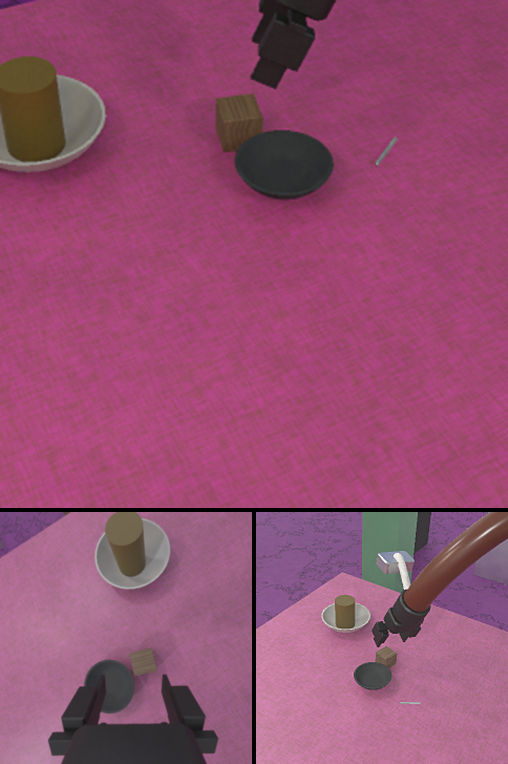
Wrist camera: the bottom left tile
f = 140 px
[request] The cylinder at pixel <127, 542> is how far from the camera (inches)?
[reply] Roughly 6.5 inches from the viewpoint.
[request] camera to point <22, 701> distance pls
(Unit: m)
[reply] Around 0.254 metres.
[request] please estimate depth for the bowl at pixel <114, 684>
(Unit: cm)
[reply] The bowl at pixel <114, 684> sits about 22.1 centimetres away.
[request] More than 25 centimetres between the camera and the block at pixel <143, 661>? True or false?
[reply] False
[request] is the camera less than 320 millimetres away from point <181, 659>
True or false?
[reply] True
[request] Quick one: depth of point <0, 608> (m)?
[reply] Roughly 0.284 metres.
